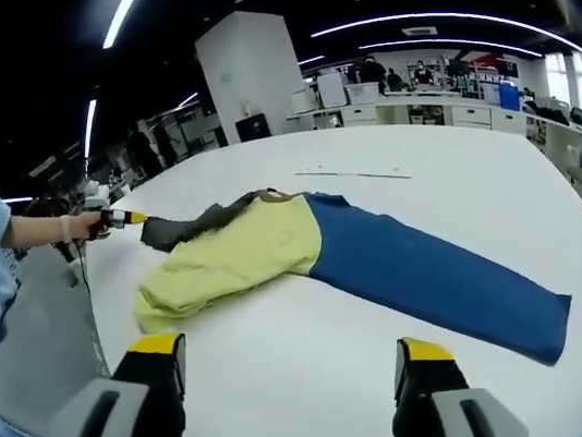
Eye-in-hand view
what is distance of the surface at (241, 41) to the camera ~228cm
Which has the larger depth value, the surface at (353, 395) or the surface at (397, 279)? The surface at (397, 279)
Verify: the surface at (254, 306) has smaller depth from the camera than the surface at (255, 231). Yes
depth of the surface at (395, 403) ~11cm
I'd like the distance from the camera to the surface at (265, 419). ~13cm
